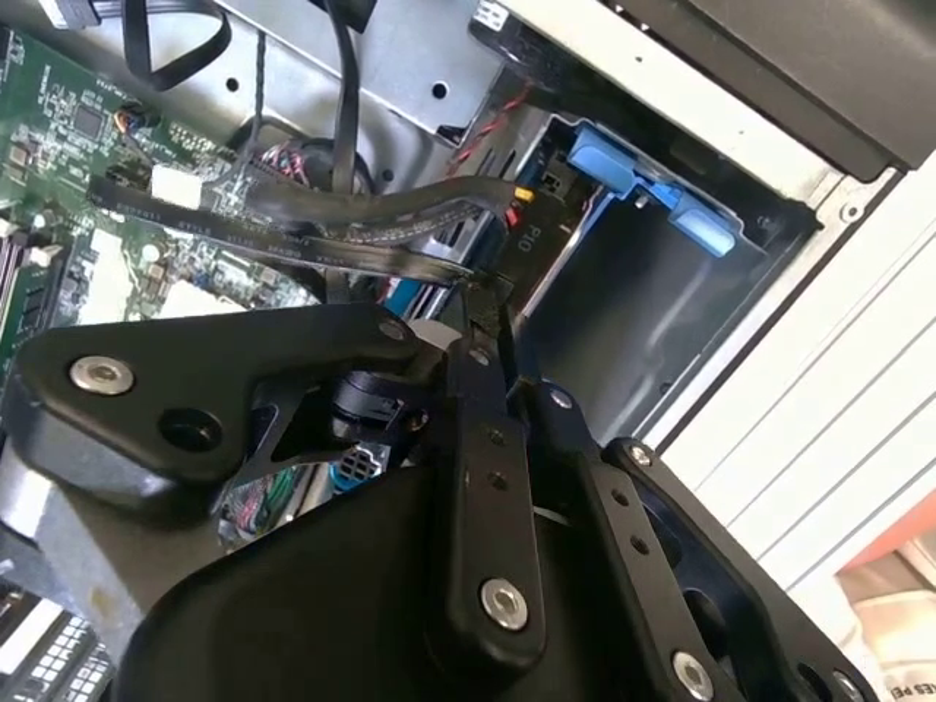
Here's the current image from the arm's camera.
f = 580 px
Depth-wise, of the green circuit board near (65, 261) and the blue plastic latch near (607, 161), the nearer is the blue plastic latch.
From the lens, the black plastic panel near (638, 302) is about 212 millimeters away.
